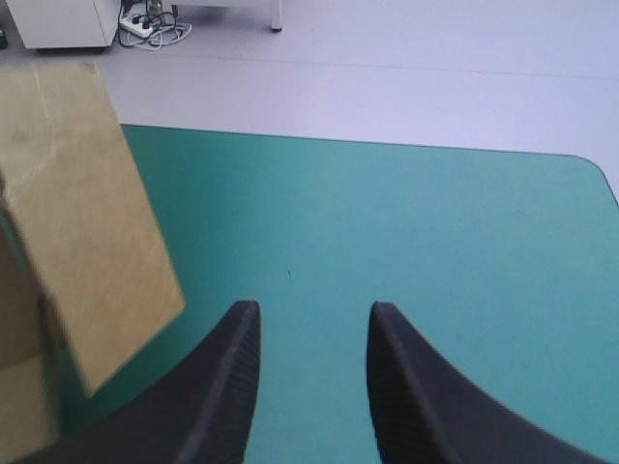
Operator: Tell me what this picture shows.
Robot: A wrist or gripper camera looks past two dark gripper fingers at a mostly empty teal-green surface, with part of an open cardboard box on the left and a pale floor with a white object and cables behind.
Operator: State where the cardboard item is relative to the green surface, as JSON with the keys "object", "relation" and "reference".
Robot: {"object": "cardboard box", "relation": "on the left side of", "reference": "green surface"}
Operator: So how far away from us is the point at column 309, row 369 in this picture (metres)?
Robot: Approx. 0.40 m.
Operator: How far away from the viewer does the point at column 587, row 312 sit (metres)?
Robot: Approx. 0.43 m.
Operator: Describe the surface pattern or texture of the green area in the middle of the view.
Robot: The green surface is smooth and plain, with only a tiny dark speck on it.
